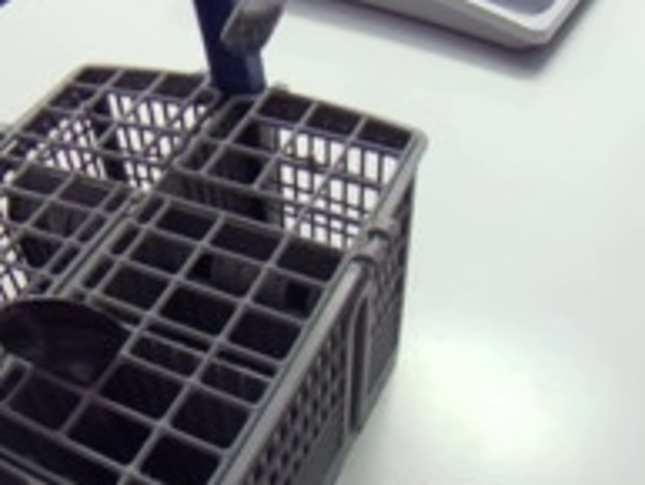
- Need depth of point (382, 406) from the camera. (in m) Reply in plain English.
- In camera coordinates, point (382, 406) has a depth of 0.321 metres.
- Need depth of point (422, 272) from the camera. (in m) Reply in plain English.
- In camera coordinates, point (422, 272) has a depth of 0.375 metres.
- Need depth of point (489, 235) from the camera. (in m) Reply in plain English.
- In camera coordinates, point (489, 235) has a depth of 0.394 metres.
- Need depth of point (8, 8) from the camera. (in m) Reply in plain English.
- In camera coordinates, point (8, 8) has a depth of 0.615 metres.
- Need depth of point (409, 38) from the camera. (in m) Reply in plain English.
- In camera coordinates, point (409, 38) has a depth of 0.538 metres.
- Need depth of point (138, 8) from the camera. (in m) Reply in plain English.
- In camera coordinates, point (138, 8) has a depth of 0.592 metres.
